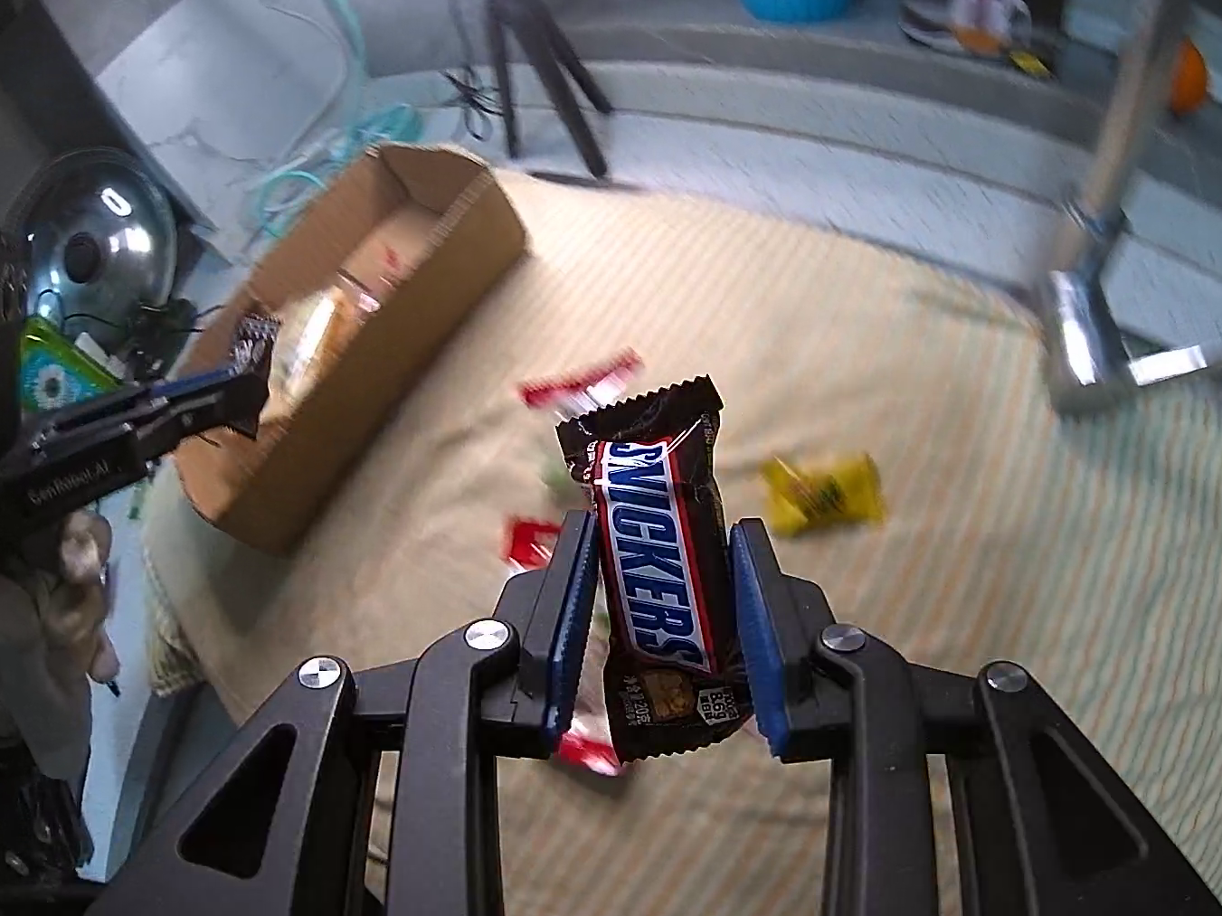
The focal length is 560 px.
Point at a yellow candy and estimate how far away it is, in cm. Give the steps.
Pixel: (823, 501)
Edges: (821, 465), (826, 530)
Apparent span = sqrt((826 - 821)**2 + (530 - 465)**2) = 65 px
Actual span ~ 2.7 cm
Distance from the camera = focal length * actual span / apparent span = 560 * 2.7 / 65 = 23.3 cm
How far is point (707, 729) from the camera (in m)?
0.11
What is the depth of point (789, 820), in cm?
16.1
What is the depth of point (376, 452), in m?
0.29
